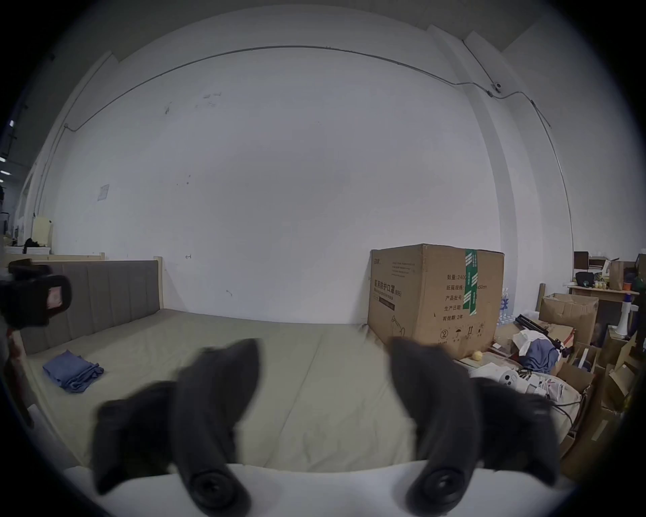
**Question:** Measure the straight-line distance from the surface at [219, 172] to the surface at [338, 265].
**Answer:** 107.5 centimeters

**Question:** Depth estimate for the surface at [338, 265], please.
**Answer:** 122.7 centimeters

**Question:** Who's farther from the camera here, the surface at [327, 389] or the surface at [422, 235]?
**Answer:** the surface at [422, 235]

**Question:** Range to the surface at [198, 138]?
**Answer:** 113.2 centimeters

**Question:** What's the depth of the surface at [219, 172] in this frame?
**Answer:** 115.5 centimeters

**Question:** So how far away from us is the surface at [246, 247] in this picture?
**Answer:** 117.5 centimeters

